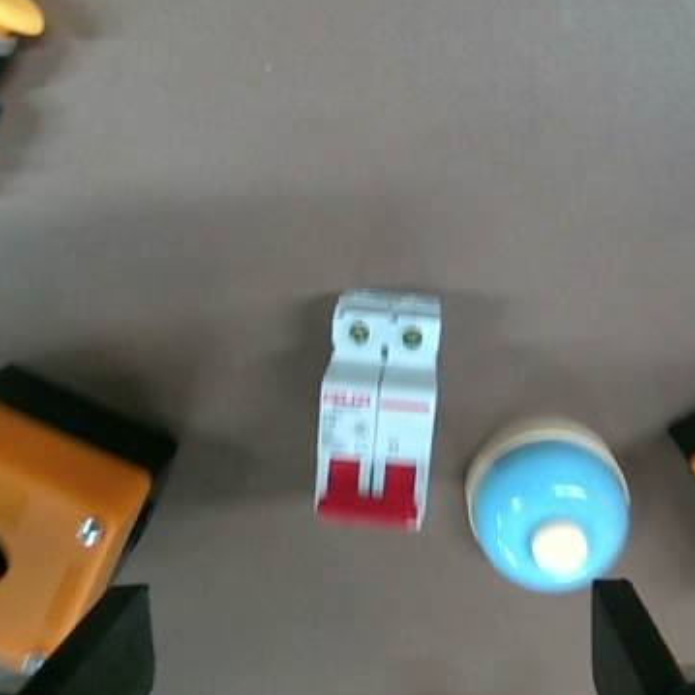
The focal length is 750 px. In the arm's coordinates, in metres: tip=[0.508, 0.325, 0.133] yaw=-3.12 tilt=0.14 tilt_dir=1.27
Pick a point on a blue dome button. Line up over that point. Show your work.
Blue dome button: pixel (550, 504)
Spot straight below the gripper: (394, 456)
Gap right in the image ≈ 0.053 m
Gap up in the image ≈ -0.031 m
Image right, in the arm's axes = (cos(yaw), sin(yaw)) = (cos(-3.12), sin(-3.12)) = (-1.000, -0.022)
Image up, in the arm's axes = (-sin(yaw), cos(yaw)) = (0.022, -1.000)
Move = gap right × image right + gap up × image up = 0.053 × (-1.000, -0.022) + (-0.031) × (0.022, -1.000) = (-0.054, 0.030) m
Goal = tip + move = (0.508, 0.325) + (-0.054, 0.030) = (0.454, 0.355) m
Length of the move = √((-0.054)² + 0.030²) = 0.062 m
Already lined up (within 0.02 m)? 0.062 ≥ 0.02, so no
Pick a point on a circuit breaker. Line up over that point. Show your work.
Circuit breaker: pixel (382, 407)
Spot straight below the gripper: (394, 456)
Gap right in the image ≈ -0.004 m
Gap up in the image ≈ 0.015 m
Image right, in the arm's axes = (cos(yaw), sin(yaw)) = (cos(-3.12), sin(-3.12)) = (-1.000, -0.022)
Image up, in the arm's axes = (-sin(yaw), cos(yaw)) = (0.022, -1.000)
Move = gap right × image right + gap up × image up = -0.004 × (-1.000, -0.022) + 0.015 × (0.022, -1.000) = (0.004, -0.015) m
Goal = tip + move = (0.508, 0.325) + (0.004, -0.015) = (0.512, 0.310) m
Length of the move = √(0.004² + (-0.015)²) = 0.016 m
Already lined up (within 0.02 m)? 0.016 < 0.02, so yes
